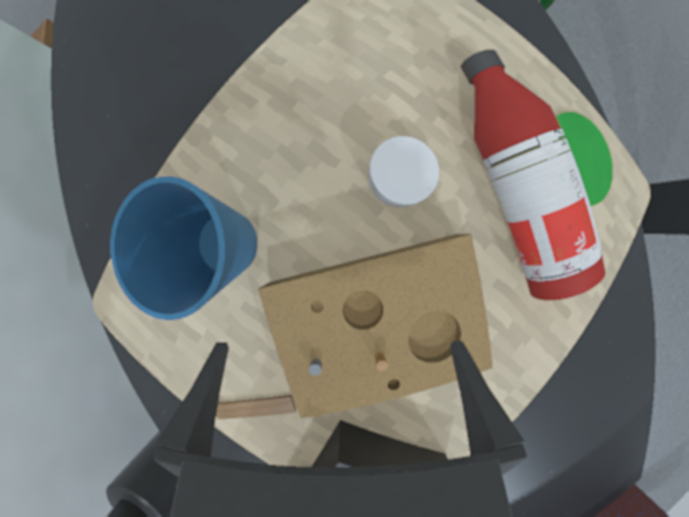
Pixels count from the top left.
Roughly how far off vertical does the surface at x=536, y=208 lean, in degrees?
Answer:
42 degrees.
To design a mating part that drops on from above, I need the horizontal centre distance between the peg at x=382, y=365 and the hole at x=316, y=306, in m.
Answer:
0.051 m.
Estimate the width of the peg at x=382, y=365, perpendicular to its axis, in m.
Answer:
0.007 m.
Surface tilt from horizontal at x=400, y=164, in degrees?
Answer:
0 degrees.
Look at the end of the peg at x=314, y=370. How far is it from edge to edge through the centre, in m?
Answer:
0.008 m.
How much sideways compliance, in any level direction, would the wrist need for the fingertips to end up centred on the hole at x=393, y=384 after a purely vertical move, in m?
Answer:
0.058 m.
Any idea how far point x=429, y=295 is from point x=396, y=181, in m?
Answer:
0.074 m.
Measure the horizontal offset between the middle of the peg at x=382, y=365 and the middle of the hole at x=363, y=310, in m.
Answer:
0.033 m.
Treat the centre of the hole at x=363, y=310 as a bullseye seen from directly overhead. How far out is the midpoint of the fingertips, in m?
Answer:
0.014 m.
